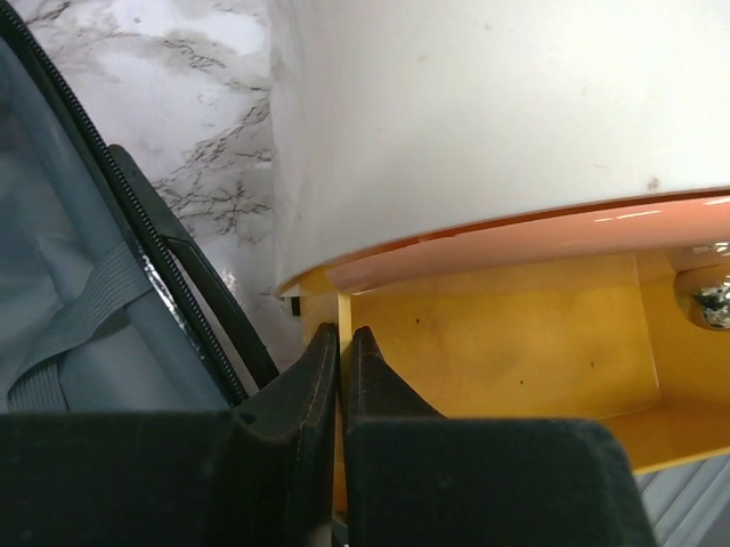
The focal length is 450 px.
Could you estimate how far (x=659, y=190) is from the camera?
8.2 centimetres

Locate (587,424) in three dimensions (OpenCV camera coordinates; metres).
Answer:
(0.017, 0.011, 0.034)

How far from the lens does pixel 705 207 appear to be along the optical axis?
8.2 centimetres

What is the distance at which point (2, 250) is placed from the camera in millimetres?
222

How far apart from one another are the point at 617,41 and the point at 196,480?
0.342 ft

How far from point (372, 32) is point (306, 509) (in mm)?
101

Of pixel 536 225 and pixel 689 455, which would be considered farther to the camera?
pixel 689 455

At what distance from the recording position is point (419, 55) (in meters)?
0.099

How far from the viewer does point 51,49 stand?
0.871ft

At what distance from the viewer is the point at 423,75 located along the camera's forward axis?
98mm

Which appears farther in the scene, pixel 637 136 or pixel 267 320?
pixel 267 320

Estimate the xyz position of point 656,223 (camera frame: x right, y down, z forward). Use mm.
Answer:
(55, -10, 84)

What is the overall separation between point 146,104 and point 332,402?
26.8 centimetres

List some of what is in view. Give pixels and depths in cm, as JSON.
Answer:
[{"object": "yellow drawer", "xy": [501, 342], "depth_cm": 23.4}, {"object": "cream container", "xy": [480, 103], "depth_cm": 9.2}]

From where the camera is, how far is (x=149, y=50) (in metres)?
0.285

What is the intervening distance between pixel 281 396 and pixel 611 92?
0.289ft

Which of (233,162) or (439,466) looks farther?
(233,162)

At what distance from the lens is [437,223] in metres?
0.094
